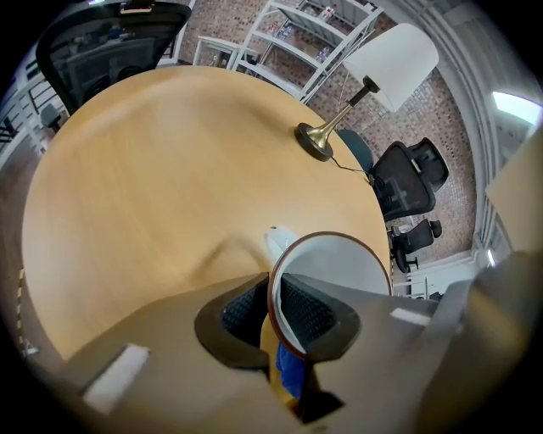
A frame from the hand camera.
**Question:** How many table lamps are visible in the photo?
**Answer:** One lamp.

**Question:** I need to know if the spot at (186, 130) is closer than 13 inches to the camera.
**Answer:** Yes.

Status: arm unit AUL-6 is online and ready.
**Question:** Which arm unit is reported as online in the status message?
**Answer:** The unit reported as online is AUL-6.

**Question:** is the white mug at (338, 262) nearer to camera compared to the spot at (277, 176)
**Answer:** Yes.

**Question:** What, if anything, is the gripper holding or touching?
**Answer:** The gripper appears to be grasping the rim of a white mug.

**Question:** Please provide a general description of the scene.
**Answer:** The photo shows a round, light wooden table in an indoor space, seen through a wide-angle camera with a gripper in the foreground. A lamp with a white shade stands near the edge of the table, and a white mug is at the gripper. Dark office chairs and a white shelving unit are visible around the table.

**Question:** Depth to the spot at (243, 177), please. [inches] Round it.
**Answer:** 7

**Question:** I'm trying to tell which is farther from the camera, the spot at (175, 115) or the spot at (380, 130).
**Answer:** spot at (380, 130)

